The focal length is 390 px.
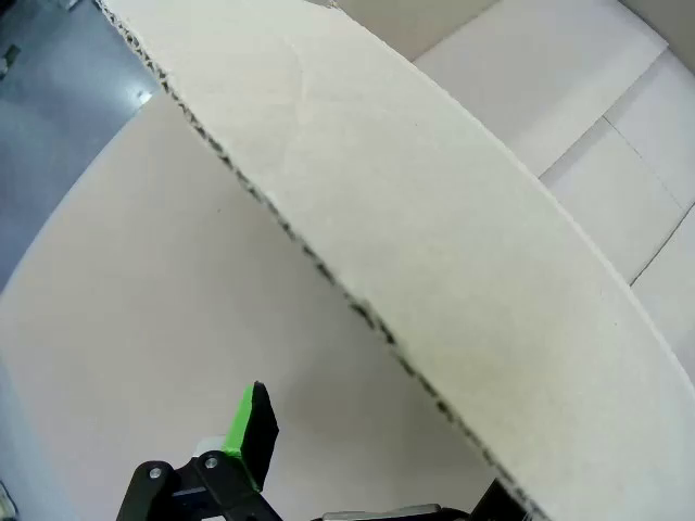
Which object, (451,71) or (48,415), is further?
(48,415)

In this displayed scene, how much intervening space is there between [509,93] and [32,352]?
1.620 ft

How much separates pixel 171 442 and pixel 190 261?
14.2 centimetres

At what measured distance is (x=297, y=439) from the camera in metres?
0.243

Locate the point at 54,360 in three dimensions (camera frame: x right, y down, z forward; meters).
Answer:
(-0.279, 0.094, 0.299)

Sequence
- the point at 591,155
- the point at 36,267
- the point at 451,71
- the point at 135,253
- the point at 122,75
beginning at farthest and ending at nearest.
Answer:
the point at 122,75 > the point at 36,267 > the point at 135,253 > the point at 451,71 > the point at 591,155

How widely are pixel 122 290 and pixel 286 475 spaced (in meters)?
0.194

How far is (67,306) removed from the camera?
301 mm

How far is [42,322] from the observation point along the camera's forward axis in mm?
308

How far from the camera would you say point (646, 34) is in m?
0.221

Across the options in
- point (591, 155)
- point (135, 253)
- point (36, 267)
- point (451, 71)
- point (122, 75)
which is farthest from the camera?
point (122, 75)

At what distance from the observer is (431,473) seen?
222 millimetres

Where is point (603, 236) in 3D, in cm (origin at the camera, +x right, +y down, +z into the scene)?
(16.9, -1.8, 21.7)

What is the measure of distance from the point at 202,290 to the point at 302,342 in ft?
0.275

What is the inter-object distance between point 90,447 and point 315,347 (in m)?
0.245

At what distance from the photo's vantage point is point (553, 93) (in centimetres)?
23.5

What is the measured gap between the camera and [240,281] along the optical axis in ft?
0.870

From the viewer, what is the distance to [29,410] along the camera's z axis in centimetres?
30.4

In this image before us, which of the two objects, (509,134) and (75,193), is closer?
(509,134)

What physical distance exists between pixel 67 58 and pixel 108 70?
0.531 meters

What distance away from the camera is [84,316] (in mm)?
294

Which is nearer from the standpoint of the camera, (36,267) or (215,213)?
(215,213)

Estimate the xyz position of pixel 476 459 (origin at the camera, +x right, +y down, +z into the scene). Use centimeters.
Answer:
(8.4, 12.4, 21.7)
